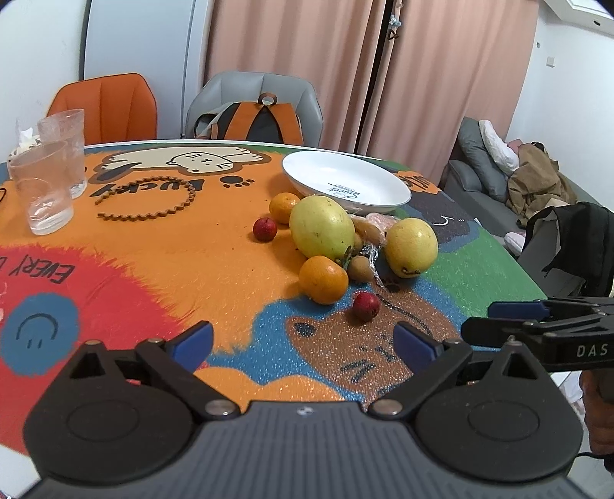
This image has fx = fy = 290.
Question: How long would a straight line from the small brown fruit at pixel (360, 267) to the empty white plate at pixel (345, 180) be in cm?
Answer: approximately 25.7 cm

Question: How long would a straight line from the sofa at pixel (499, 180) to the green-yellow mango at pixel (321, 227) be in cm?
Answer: approximately 213.7 cm

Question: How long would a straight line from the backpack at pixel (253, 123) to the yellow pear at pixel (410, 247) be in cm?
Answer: approximately 73.5 cm

